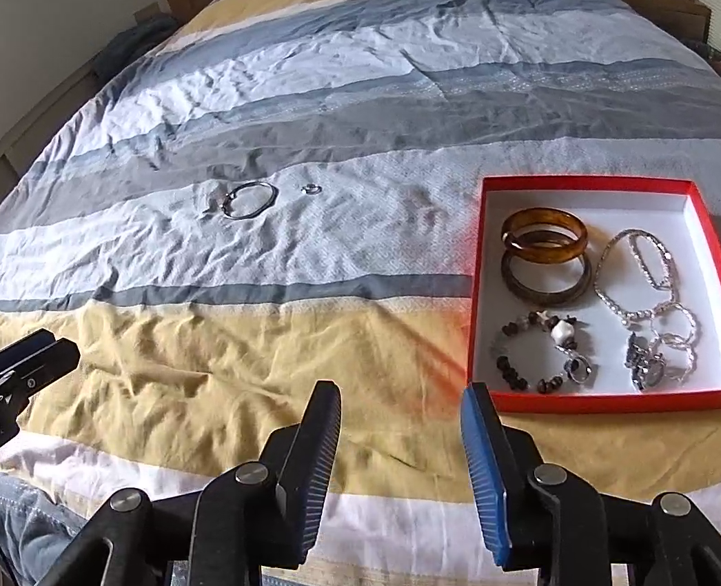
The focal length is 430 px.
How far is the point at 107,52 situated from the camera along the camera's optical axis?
5.237ft

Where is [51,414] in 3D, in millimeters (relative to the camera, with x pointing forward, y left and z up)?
(361, 342, -132)

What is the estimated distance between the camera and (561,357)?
279 millimetres

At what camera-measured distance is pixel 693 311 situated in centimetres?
26.2

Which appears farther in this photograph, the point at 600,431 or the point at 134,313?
the point at 134,313

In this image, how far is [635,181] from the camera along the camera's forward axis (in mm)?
311

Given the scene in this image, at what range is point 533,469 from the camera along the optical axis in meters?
0.079

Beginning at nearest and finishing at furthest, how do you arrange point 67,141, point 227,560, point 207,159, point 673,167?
point 227,560
point 673,167
point 207,159
point 67,141

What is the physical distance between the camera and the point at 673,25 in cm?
105.0

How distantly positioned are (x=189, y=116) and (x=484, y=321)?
0.720 metres

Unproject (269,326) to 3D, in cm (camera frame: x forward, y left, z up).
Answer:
(37.1, 8.0, -3.0)

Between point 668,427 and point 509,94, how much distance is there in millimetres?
461

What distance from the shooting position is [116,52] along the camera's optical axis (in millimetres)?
1562

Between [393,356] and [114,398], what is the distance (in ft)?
0.888

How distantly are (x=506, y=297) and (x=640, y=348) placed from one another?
11.4cm

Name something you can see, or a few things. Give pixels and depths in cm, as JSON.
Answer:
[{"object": "red box", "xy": [612, 191], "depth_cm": 32.7}]

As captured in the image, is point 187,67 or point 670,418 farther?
point 187,67

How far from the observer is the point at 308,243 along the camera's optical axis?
0.421 m
